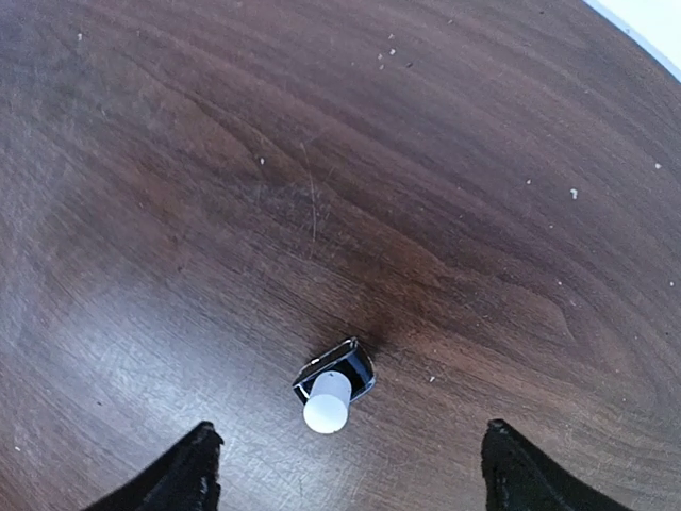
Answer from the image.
The polish bottle at (332, 381) sits 47 mm from the gripper's fingertips.
